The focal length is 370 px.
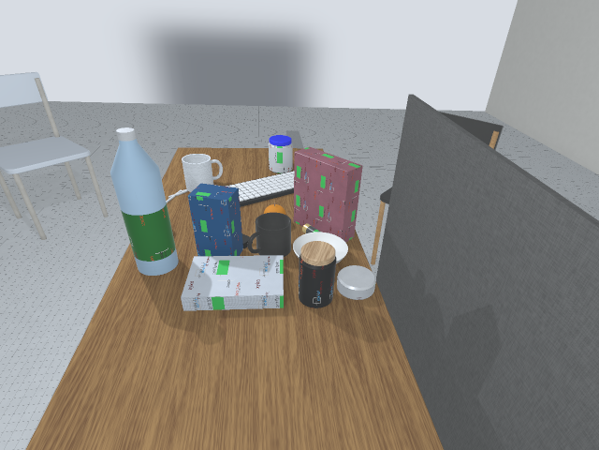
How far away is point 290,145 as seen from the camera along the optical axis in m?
1.31

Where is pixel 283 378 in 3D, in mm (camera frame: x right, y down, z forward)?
(-28, 260, 615)

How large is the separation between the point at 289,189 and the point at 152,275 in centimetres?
51.9

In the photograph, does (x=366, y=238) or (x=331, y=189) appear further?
(x=366, y=238)

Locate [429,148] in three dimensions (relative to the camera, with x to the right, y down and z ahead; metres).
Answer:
(0.469, -0.275, 1.320)

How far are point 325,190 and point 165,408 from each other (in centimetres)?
58.0

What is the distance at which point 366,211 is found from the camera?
2.79 metres

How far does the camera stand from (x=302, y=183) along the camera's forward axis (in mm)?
973

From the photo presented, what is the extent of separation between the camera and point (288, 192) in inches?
47.21

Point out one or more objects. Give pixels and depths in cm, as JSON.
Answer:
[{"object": "mug", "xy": [198, 170], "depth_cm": 115.7}, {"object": "book", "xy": [234, 283], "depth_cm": 77.0}, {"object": "jar", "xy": [316, 274], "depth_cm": 70.5}, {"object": "can", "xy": [356, 282], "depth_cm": 77.8}]

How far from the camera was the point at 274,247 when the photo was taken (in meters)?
0.89

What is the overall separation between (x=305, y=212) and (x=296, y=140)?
1.58m

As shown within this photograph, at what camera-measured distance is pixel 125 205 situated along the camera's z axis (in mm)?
756

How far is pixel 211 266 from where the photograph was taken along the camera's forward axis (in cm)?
81.7

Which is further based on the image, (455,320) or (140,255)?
(455,320)

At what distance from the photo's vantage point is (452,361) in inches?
45.55

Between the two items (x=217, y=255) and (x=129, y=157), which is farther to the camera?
(x=217, y=255)

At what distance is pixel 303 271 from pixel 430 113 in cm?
88.6
